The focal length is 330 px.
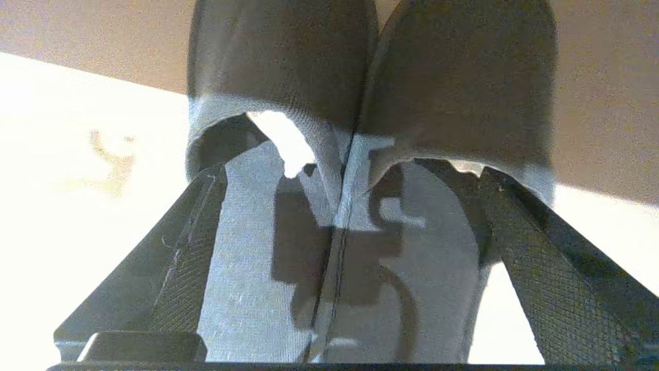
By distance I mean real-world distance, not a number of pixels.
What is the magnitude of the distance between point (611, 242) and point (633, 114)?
0.073 metres

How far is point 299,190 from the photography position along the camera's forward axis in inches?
7.24

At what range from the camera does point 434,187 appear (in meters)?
0.184

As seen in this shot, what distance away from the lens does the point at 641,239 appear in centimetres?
18.6

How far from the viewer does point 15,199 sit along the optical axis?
0.828 ft

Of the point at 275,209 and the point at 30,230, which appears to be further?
the point at 30,230

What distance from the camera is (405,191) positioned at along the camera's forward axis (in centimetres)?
18.4

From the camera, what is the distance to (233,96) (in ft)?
0.463

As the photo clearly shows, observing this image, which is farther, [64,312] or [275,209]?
[64,312]

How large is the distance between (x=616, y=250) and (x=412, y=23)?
0.564ft

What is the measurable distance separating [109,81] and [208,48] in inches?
2.46

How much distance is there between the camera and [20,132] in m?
0.183

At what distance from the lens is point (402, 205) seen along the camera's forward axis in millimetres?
183

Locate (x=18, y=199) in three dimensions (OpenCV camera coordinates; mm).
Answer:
(-241, 9, 252)

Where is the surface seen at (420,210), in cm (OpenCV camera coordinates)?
(5.0, 1.3, 18.4)

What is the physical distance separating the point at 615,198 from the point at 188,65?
0.253 m
